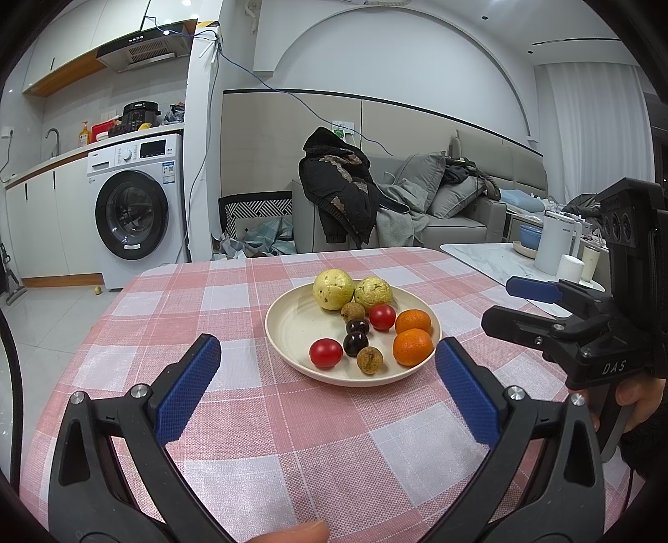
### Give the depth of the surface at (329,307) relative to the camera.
about 32 centimeters

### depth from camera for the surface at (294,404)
about 19 centimeters

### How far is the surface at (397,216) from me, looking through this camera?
about 128 centimeters

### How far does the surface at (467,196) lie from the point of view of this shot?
about 158 centimeters

